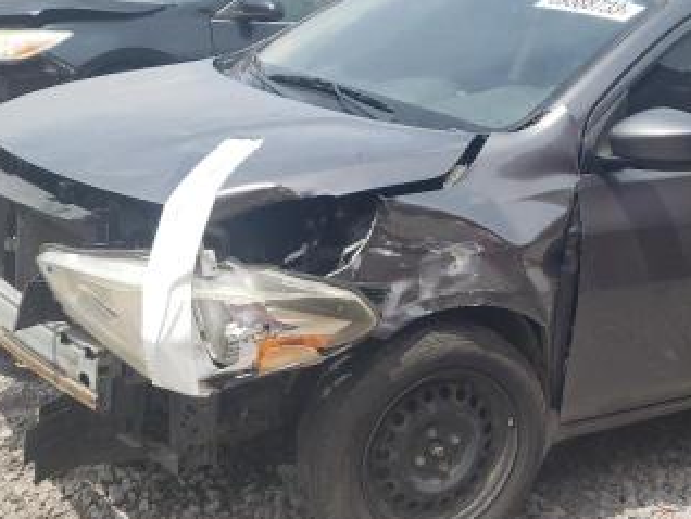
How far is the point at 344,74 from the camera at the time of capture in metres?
3.91

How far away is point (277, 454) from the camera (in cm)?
369

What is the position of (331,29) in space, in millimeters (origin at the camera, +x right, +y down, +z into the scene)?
(-50, -887, 4374)

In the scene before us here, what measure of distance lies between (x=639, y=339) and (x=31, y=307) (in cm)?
183

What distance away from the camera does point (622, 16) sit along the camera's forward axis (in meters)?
3.62

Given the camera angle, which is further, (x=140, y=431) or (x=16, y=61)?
(x=16, y=61)

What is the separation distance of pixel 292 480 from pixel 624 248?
131 centimetres

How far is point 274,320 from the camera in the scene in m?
2.81

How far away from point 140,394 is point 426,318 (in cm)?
79

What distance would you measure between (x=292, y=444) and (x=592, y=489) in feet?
4.09

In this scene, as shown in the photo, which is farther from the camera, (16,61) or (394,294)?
(16,61)

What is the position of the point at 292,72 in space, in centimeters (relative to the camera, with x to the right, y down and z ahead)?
(-18, -66, 405)

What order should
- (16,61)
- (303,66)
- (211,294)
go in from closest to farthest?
(211,294)
(303,66)
(16,61)

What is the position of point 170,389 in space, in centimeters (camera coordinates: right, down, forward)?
(-43, 32, 284)

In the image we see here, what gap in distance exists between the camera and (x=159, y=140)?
3.28m

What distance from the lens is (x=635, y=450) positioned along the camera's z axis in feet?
13.9

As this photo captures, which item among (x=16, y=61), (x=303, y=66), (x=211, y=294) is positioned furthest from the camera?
(x=16, y=61)

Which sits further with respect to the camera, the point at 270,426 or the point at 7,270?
the point at 7,270

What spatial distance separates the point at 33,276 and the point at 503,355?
1405 millimetres

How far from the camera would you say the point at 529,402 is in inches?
130

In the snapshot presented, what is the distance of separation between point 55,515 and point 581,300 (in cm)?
173

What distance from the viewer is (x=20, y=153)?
3.41 m

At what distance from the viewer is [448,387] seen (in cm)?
321
